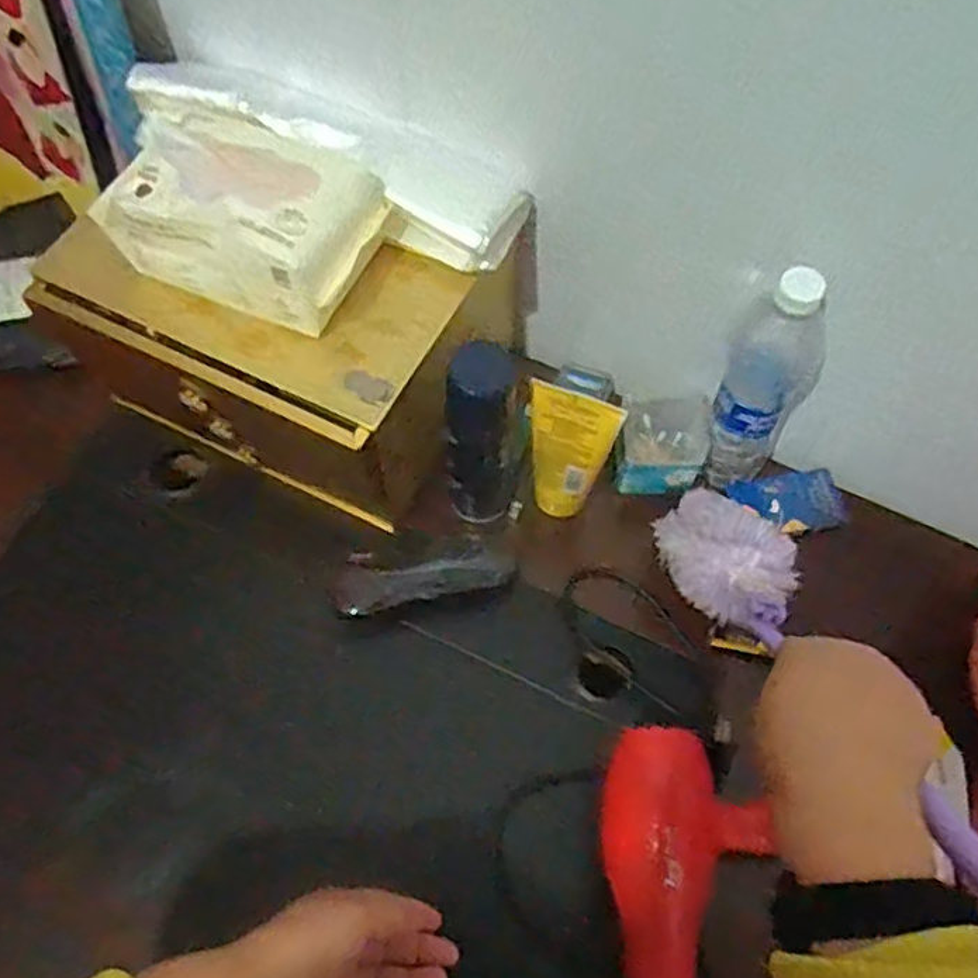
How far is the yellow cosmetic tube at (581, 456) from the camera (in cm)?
68.1
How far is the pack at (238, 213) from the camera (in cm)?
60.2
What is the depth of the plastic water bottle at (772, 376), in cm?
66.1
